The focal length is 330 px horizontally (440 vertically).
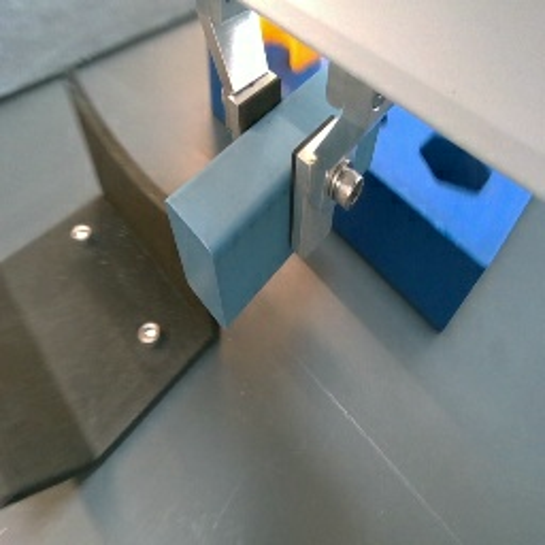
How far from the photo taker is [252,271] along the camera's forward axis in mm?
137

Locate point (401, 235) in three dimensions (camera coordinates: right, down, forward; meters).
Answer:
(0.079, -0.016, 0.194)

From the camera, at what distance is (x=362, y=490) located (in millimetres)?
159

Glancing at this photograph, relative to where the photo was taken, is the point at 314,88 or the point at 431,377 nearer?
the point at 314,88

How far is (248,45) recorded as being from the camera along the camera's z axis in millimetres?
133

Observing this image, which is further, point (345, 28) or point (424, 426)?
point (424, 426)

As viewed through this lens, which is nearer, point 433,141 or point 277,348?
point 277,348

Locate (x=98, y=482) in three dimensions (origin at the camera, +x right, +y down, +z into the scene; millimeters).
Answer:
(-78, 74, 154)

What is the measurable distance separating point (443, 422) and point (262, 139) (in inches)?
5.75

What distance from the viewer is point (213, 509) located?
0.498 feet

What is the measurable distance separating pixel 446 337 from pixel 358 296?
0.180 ft

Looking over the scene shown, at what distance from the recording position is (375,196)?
197 millimetres

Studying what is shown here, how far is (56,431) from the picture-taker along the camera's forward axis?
0.487 ft

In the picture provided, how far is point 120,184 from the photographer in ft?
0.62

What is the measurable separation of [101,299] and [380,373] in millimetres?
163

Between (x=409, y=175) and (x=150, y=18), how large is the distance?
1.002ft

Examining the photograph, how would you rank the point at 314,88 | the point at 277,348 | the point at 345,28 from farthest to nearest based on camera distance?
1. the point at 277,348
2. the point at 314,88
3. the point at 345,28

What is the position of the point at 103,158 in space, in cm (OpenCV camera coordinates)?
(-9.4, -4.9, 19.0)

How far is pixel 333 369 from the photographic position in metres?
0.19

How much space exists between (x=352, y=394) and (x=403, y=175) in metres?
0.10

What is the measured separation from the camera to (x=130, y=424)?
0.16 m

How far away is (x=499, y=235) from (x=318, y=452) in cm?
12.8

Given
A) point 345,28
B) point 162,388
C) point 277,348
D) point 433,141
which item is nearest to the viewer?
point 345,28
